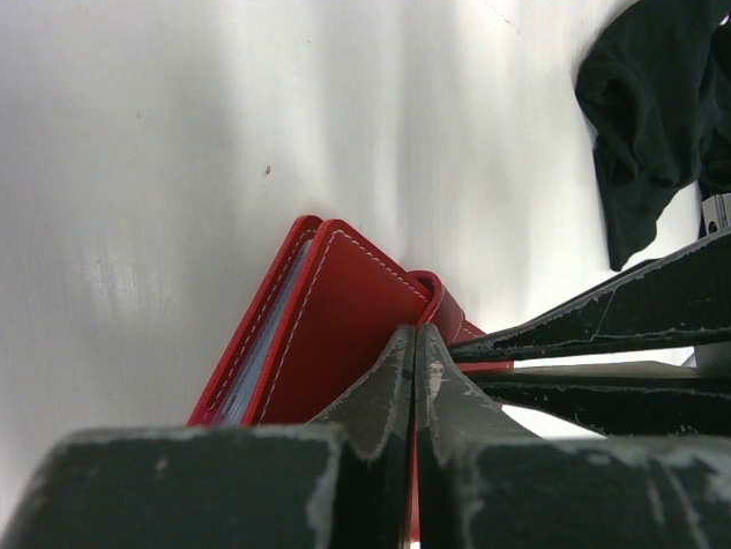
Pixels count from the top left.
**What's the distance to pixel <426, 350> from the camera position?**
117 mm or so.

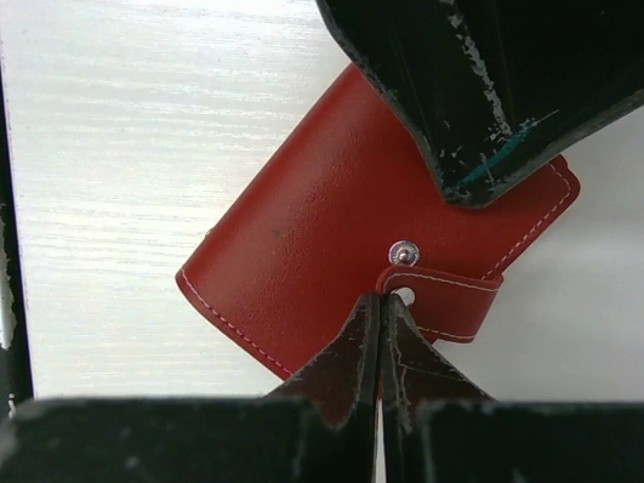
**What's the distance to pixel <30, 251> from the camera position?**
179 mm or so.

